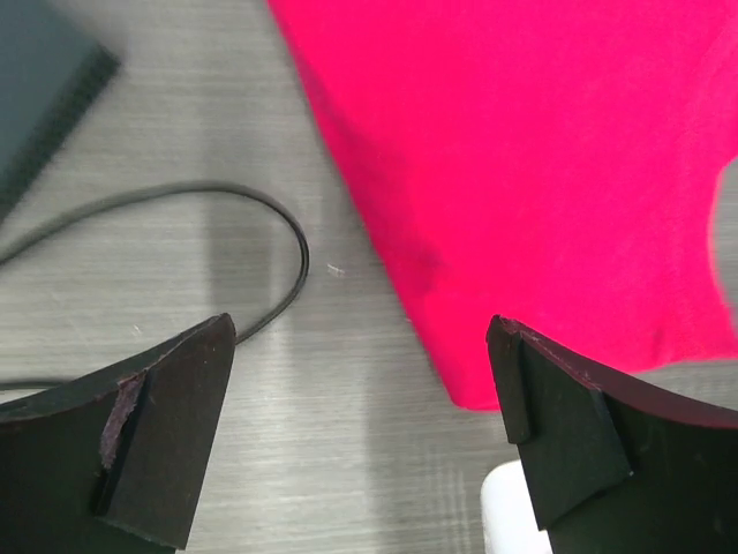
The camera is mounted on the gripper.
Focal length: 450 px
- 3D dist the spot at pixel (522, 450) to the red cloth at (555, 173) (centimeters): 13
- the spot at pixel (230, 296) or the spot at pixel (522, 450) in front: spot at pixel (522, 450)
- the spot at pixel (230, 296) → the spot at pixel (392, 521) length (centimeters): 15
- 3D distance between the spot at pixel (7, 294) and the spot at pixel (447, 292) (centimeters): 20
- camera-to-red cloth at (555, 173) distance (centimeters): 21
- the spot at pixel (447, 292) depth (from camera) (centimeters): 21
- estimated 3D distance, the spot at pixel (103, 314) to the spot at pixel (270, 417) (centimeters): 9
